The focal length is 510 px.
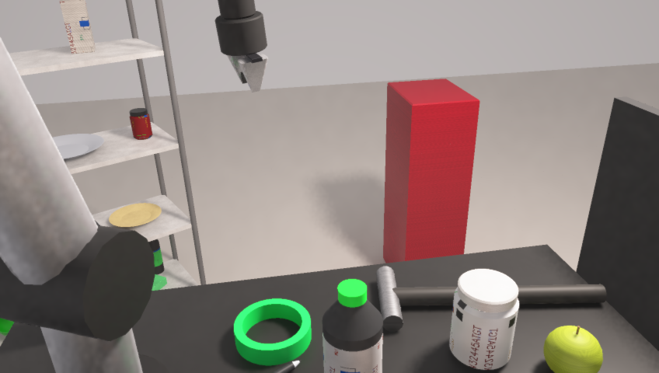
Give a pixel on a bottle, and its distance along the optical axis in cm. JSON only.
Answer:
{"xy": [352, 332], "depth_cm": 51.8}

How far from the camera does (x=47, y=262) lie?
1.349ft

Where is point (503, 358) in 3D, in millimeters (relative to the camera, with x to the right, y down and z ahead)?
(201, 199, 594)

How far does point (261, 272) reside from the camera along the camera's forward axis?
85.75 inches

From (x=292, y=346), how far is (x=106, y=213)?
160.0 cm

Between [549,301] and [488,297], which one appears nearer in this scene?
[488,297]

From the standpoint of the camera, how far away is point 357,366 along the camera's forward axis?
20.91 inches

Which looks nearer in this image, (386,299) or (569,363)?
(569,363)

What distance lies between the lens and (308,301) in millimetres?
725

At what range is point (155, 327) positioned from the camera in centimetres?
68.5

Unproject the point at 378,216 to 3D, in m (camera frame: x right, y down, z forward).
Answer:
(0.250, 0.151, 2.594)

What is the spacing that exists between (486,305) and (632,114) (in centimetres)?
38.7

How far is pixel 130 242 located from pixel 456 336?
1.243 ft

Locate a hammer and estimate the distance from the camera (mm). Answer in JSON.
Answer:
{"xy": [445, 296], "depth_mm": 697}

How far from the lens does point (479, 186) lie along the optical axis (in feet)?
9.43

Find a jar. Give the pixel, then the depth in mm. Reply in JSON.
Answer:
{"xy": [484, 318], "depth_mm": 566}

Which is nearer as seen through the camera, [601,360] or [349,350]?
[349,350]

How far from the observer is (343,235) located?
7.999ft

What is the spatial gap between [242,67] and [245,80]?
0.08 metres

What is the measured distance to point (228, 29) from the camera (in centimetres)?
72.4
